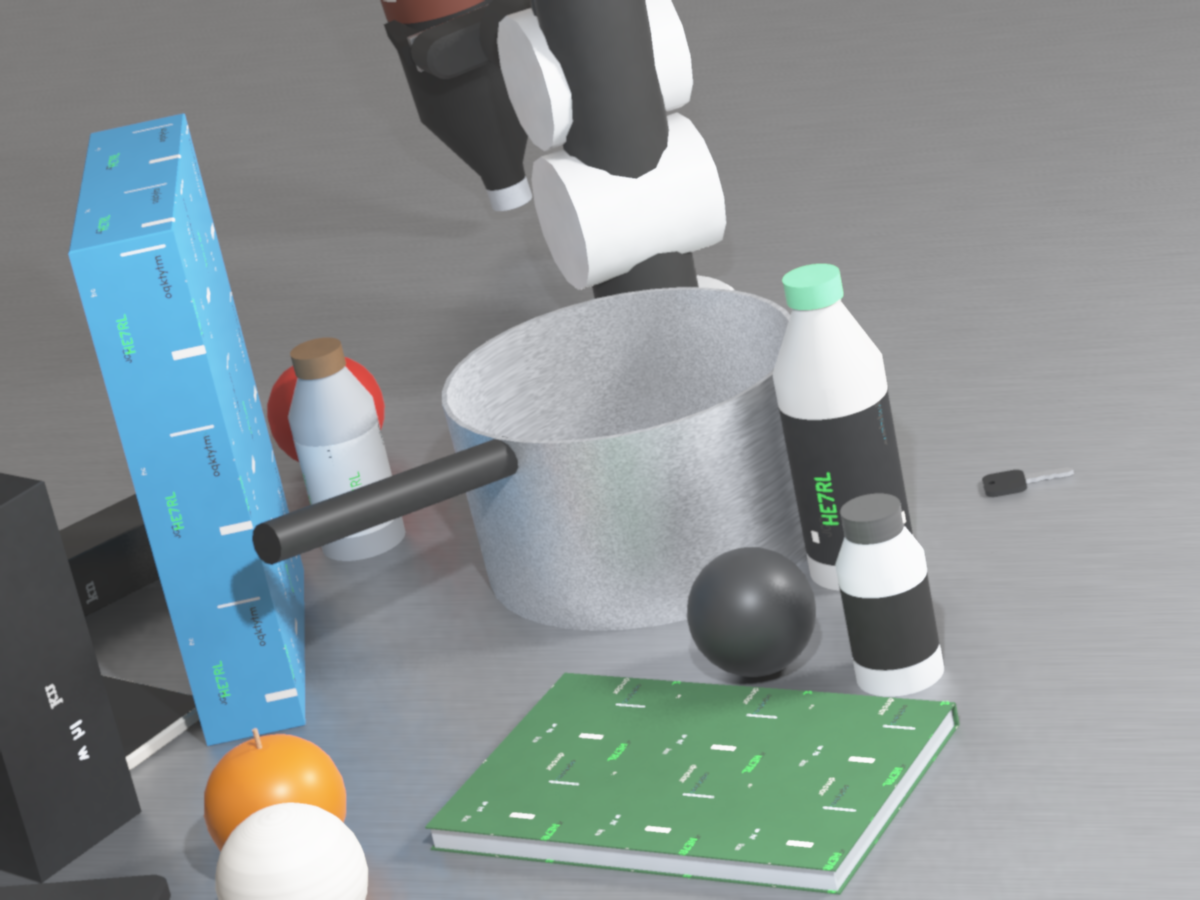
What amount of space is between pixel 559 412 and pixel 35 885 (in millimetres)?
454

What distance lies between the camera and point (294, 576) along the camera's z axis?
1847mm

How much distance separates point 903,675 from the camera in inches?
64.44

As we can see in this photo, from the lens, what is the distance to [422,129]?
102.77 inches

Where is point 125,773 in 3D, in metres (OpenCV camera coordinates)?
(-0.243, 0.166, 1.673)

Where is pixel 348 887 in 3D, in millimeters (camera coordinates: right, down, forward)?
(-116, 201, 1504)

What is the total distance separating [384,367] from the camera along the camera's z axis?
7.122ft

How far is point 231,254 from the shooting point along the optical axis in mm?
2431

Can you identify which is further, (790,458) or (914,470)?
(914,470)

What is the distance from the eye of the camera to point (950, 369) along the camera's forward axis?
199.0 cm

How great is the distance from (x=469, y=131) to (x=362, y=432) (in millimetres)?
447

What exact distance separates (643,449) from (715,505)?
2.15 inches

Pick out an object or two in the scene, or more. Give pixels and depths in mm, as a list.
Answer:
- key (1017, 480): 1827 mm
- bottle (338, 440): 1878 mm

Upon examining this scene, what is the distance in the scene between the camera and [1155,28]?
2485 millimetres

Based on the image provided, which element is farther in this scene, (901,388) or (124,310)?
(901,388)

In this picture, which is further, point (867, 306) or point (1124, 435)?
point (867, 306)

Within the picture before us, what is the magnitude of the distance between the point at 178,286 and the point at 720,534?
1.063 ft

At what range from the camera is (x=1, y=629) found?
62.91 inches
